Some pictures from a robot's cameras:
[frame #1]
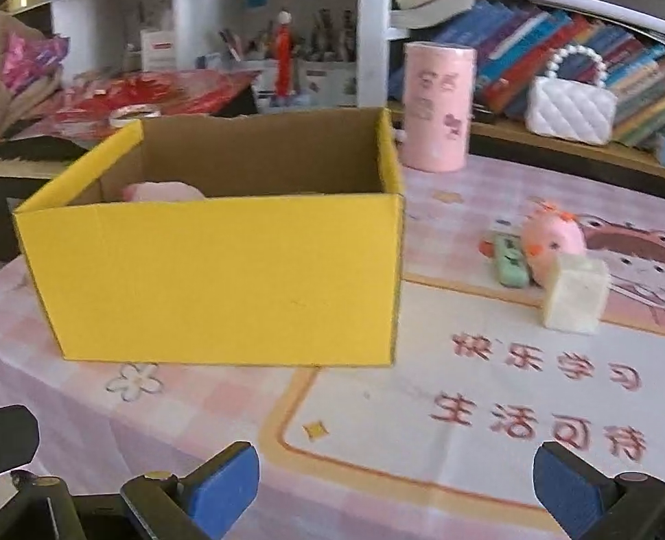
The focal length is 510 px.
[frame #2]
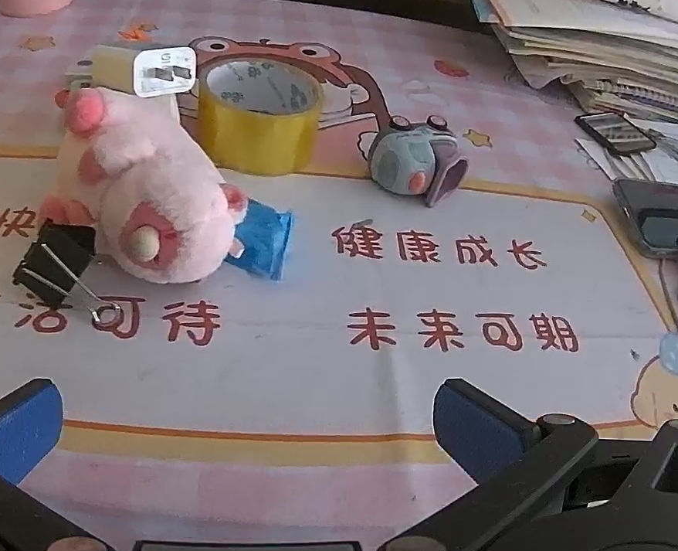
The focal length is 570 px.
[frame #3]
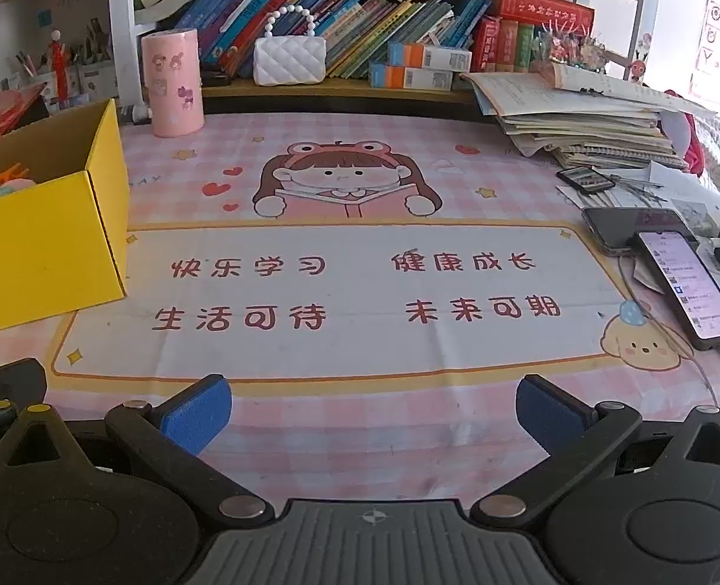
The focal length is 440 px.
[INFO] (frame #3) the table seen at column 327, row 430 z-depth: 10.2 inches
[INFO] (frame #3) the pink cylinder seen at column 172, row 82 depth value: 21.6 inches
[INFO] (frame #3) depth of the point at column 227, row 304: 13.3 inches
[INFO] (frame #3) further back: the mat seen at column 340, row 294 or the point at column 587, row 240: the point at column 587, row 240
